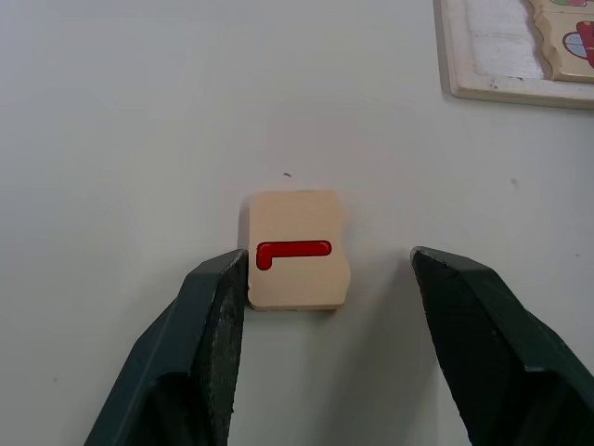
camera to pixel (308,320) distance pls 10.1 centimetres.
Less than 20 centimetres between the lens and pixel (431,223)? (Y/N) Y.
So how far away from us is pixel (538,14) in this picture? 15.2 centimetres.
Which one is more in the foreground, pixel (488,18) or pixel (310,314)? Pixel (310,314).
